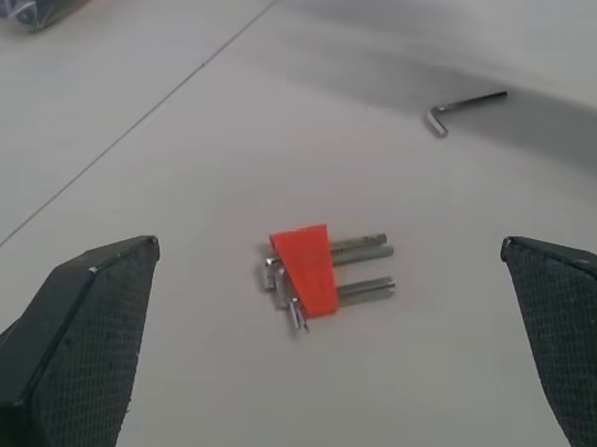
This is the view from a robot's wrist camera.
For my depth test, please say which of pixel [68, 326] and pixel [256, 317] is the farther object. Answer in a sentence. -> That would be pixel [256, 317].
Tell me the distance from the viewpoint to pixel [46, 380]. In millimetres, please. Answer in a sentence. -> The depth is 60 millimetres.
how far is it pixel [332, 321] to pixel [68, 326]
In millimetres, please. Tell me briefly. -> Somewhere around 179 millimetres.
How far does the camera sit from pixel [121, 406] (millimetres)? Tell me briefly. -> Close to 81 millimetres.
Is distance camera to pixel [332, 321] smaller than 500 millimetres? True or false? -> true
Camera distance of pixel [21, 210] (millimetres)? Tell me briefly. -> 280 millimetres from the camera.
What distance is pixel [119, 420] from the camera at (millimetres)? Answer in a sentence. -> The camera is 80 millimetres from pixel [119, 420].
